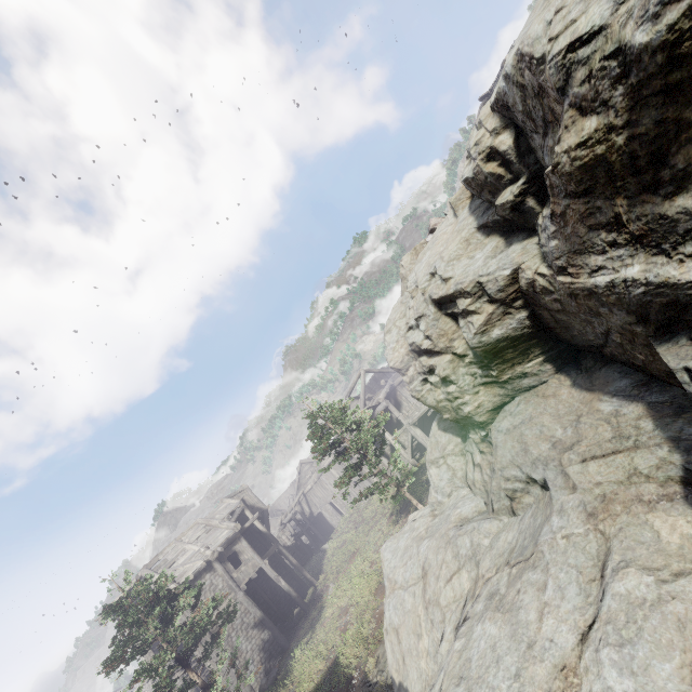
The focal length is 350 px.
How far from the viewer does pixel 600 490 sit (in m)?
4.78

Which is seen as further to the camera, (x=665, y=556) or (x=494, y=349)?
(x=494, y=349)

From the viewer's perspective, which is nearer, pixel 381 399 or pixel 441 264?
pixel 441 264

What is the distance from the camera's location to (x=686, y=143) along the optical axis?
248cm

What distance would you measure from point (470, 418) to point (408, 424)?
17253 mm

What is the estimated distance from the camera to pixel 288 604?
27.1 meters

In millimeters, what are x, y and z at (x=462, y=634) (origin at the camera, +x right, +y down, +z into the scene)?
(1714, 4249, 5102)

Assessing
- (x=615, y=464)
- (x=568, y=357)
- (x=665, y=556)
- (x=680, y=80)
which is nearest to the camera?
(x=680, y=80)

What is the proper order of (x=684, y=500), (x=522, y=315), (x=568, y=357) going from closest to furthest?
(x=684, y=500) < (x=522, y=315) < (x=568, y=357)

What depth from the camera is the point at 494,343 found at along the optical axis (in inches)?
250

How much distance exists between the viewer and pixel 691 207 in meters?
2.65

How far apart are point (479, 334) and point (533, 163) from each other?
2.85 m

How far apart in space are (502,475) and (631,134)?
6.05 meters

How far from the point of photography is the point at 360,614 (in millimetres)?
14445

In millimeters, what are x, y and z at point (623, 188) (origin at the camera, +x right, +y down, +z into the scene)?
(2406, -1365, 3002)

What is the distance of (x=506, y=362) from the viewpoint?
6.73 meters

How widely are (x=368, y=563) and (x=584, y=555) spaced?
17.0m

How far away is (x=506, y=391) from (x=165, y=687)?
57.3 feet

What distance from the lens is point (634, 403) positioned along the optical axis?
4816mm

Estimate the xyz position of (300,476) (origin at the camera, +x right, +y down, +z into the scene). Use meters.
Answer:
(-6.27, 17.77, 47.19)

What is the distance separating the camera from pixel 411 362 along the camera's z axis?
9.51m

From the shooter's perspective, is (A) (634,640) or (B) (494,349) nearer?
(A) (634,640)

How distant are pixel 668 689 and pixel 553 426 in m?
3.53
